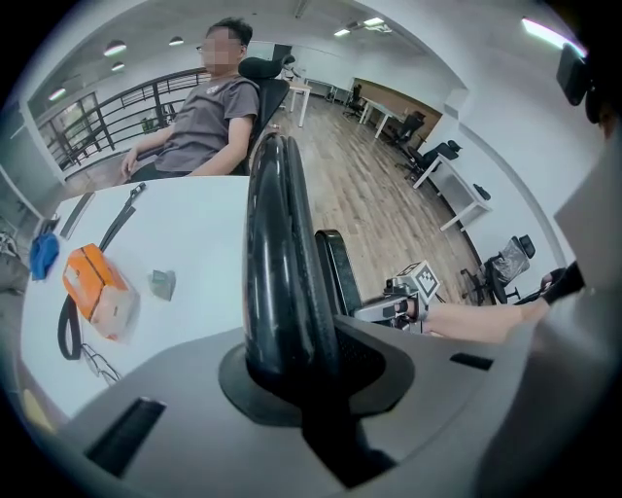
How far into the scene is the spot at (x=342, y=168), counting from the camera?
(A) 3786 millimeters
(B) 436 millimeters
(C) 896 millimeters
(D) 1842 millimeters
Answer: D
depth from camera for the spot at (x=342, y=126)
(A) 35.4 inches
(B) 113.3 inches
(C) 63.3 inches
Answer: B
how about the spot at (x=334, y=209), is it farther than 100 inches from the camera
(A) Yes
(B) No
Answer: B
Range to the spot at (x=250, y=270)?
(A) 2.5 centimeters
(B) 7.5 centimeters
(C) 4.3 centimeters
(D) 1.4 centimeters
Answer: B
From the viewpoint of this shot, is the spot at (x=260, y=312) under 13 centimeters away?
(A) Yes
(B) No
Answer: A
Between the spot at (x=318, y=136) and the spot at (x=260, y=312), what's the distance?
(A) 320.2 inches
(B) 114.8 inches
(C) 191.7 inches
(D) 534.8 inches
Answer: B
